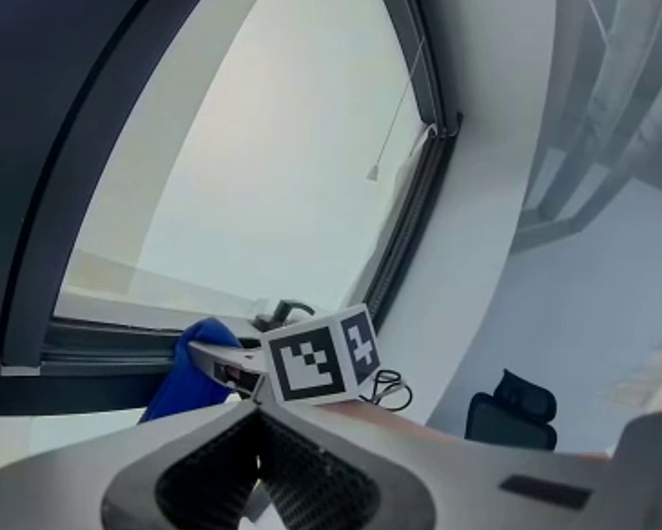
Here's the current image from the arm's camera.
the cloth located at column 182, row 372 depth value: 10.2in
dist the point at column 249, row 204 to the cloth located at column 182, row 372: 9.6in
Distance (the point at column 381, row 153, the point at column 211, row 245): 20.0in
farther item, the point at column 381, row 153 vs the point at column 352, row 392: the point at column 381, row 153
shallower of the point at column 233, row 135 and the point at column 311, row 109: the point at column 233, row 135
